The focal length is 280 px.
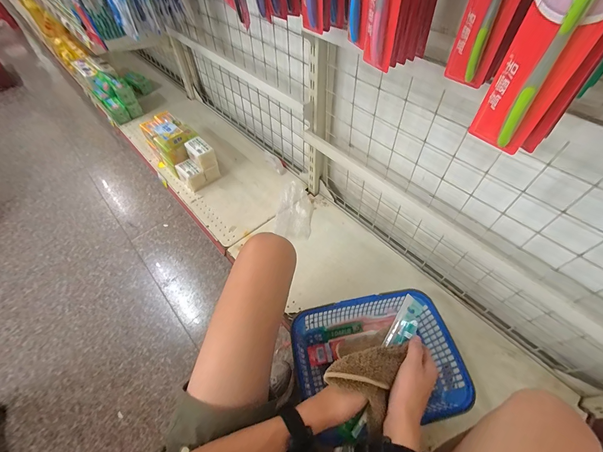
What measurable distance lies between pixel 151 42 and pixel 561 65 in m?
1.47

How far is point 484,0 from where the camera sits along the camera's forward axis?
0.797ft

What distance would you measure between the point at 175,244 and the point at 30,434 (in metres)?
0.65

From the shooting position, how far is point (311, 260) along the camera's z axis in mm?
837

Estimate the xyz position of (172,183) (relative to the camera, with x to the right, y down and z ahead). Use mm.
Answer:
(-483, -160, 1041)

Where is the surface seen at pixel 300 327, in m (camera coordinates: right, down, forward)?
(-0.003, 0.239, 0.650)

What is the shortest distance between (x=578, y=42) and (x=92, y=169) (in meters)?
1.71

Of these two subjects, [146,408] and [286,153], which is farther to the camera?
[286,153]

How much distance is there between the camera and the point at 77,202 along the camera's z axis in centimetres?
124.7

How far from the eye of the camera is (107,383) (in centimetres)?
81.7

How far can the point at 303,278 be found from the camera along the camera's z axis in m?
0.80

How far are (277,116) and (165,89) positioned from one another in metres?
0.82

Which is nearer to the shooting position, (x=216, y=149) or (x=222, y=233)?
(x=222, y=233)

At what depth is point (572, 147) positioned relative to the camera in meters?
0.44

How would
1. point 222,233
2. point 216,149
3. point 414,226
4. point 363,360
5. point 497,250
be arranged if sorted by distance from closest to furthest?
point 363,360
point 497,250
point 414,226
point 222,233
point 216,149

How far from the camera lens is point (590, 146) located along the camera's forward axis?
425 millimetres

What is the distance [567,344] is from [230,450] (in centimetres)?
70.3

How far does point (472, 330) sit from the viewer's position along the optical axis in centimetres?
72.4

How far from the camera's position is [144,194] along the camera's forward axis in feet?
4.28

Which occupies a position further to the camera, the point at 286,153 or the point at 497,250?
the point at 286,153

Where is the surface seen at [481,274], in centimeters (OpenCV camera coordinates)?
(42.4, 11.4, 65.1)

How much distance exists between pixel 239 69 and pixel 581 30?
1.02m

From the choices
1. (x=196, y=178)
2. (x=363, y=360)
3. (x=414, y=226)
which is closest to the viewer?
(x=363, y=360)
